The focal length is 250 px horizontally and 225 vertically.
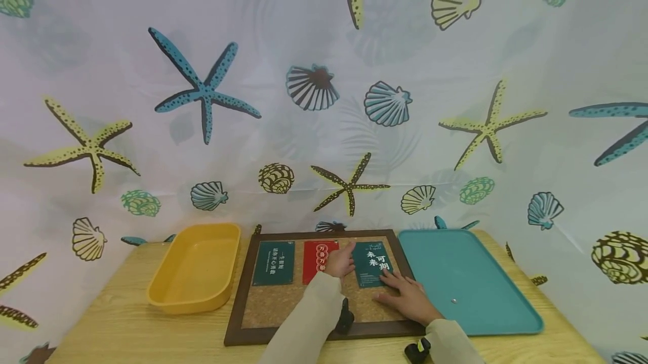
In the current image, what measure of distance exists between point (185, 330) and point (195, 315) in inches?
1.27

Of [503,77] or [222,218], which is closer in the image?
[503,77]

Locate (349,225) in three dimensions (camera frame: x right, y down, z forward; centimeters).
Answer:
(7.5, 13.7, 70.9)

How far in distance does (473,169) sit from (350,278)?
41.2cm

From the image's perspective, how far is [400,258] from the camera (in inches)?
25.11

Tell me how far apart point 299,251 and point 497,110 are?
0.568 meters

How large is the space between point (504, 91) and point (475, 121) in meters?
0.075

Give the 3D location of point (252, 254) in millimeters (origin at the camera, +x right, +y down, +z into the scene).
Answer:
(-178, 206, 650)

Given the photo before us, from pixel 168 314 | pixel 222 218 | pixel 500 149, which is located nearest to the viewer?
pixel 168 314

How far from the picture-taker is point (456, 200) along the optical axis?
0.676 metres

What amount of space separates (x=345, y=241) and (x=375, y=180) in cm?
21.0

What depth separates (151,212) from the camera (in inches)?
25.40

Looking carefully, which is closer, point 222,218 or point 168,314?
point 168,314

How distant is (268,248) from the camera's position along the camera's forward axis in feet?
2.185

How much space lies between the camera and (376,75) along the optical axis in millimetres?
467

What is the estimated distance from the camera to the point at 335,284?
1.510 ft

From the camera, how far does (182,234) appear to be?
644mm

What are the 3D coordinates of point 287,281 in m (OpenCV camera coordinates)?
(-0.080, 0.255, 0.582)

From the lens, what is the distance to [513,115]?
1.729 feet

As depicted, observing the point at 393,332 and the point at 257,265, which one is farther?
the point at 257,265

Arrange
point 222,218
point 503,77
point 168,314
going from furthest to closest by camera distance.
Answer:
point 222,218
point 168,314
point 503,77

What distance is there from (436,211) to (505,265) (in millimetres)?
213

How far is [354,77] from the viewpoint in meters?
0.462
